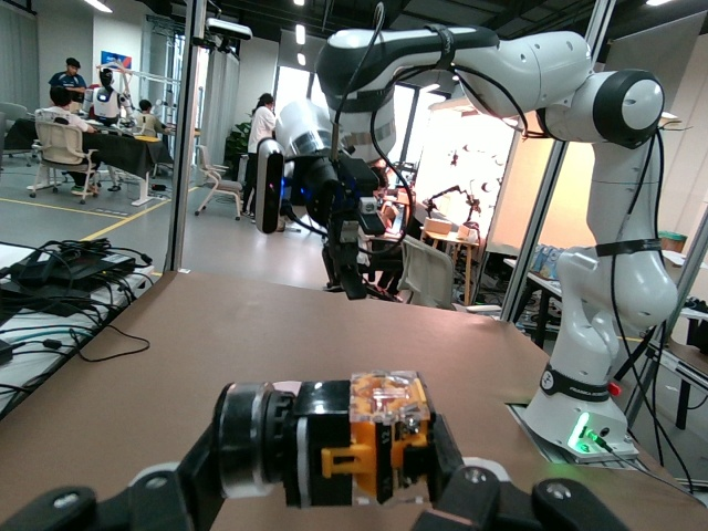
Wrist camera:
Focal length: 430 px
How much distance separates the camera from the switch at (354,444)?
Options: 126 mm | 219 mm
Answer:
126 mm
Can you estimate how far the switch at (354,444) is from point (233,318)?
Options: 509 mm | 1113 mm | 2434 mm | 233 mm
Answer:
1113 mm
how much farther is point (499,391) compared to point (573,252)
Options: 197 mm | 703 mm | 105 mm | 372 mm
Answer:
197 mm
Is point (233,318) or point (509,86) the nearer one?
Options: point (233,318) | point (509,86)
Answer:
point (509,86)
